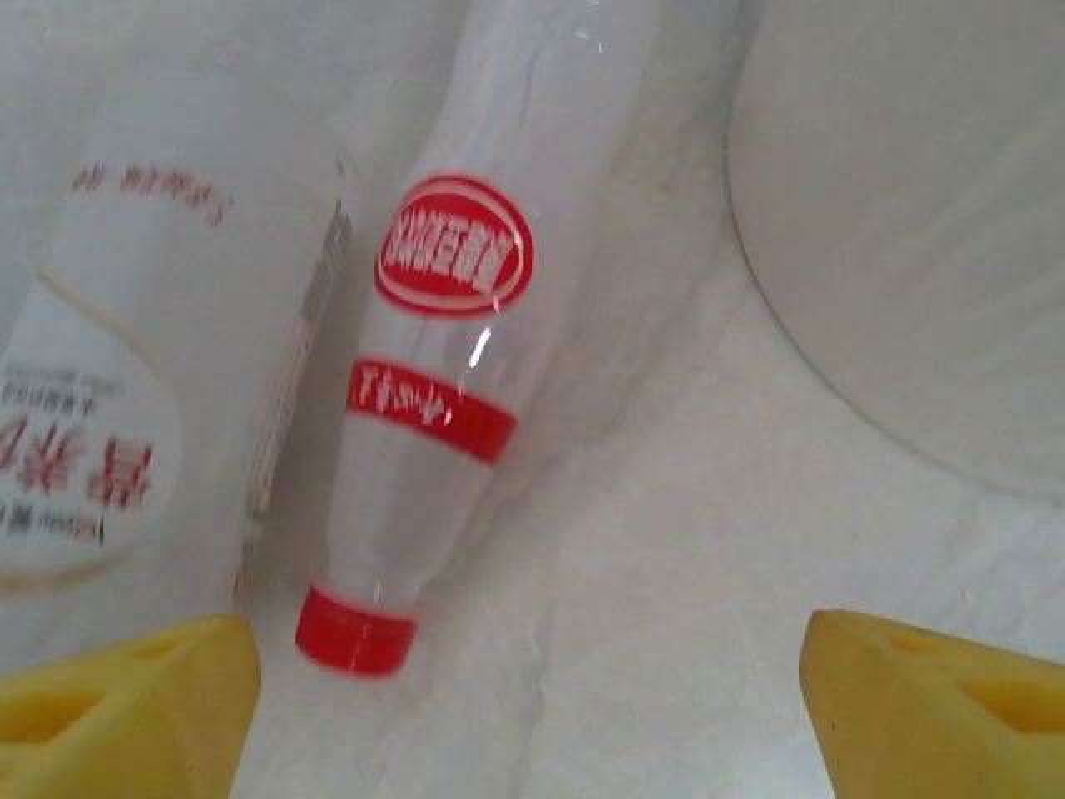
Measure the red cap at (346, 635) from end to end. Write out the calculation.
Actual size ≈ 2.7 cm
Edges: (300, 620), (404, 654)
Apparent size = √((404 - 300)² + (654 - 620)²) = 109 px
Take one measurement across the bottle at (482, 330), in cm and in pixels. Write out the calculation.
Actual size ≈ 4.6 cm
Edges: (374, 295), (551, 353)
Apparent size = √((551 - 374)² + (353 - 295)²) = 186 px
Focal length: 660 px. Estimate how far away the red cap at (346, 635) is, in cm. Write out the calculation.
Distance = focal length · actual size / apparent size = 660 · 2.7 / 109 = 16.3 cm
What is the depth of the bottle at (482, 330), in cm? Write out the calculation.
Distance = focal length · actual size / apparent size = 660 · 4.6 / 186 = 16.3 cm
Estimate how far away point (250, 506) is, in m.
0.152
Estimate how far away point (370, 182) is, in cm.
21.9
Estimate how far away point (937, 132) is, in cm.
12.0
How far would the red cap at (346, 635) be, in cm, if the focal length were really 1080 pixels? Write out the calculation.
Distance = focal length · actual size / apparent size = 1080 · 2.7 / 109 = 26.8 cm
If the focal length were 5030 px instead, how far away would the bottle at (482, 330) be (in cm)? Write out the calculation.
Distance = focal length · actual size / apparent size = 5030 · 4.6 / 186 = 124.4 cm
